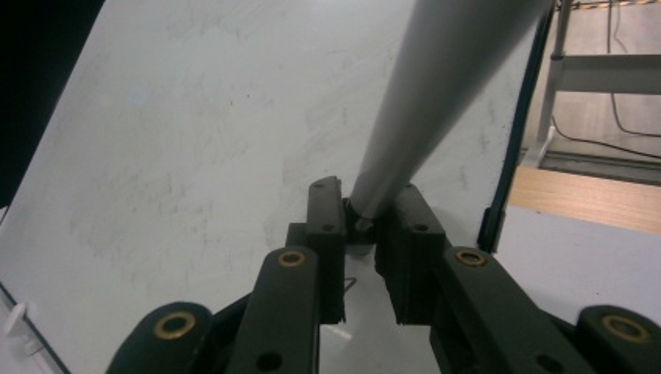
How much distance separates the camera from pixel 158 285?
0.177 metres

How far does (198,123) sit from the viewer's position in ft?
0.653

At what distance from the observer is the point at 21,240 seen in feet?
0.924

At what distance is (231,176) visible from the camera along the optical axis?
172 mm

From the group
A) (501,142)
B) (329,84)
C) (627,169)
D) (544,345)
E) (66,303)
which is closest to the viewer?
(544,345)

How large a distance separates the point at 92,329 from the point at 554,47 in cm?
163.7

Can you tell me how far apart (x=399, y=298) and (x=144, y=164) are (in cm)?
19.8

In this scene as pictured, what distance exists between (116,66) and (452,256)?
0.317 metres

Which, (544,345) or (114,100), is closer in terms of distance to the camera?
(544,345)

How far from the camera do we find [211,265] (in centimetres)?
16.2

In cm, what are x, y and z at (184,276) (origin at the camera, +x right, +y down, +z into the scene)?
(-7.2, 4.5, 16.9)

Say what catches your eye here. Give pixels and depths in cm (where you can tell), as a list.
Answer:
- whiteboard (178, 131): 20.7 cm
- grey marker (443, 94)

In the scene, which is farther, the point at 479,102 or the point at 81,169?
the point at 81,169

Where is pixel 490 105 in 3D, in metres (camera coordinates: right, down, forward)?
(0.055, -0.028, 0.116)

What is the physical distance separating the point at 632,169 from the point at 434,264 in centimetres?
167.9

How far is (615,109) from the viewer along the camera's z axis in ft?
5.278

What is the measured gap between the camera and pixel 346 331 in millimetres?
119

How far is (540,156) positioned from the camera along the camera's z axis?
4.624 feet
